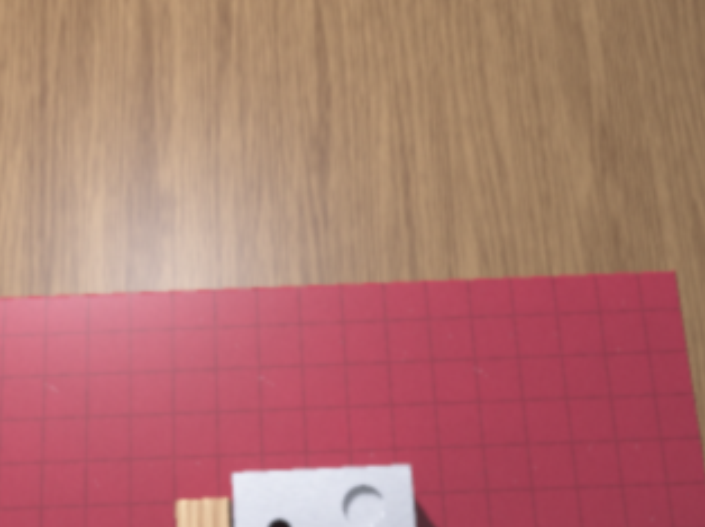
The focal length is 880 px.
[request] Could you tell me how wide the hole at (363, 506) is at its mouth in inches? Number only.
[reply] 1.1
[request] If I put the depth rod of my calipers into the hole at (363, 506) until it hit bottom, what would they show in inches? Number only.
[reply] 0.2
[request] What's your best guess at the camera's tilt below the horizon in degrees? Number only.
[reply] 72
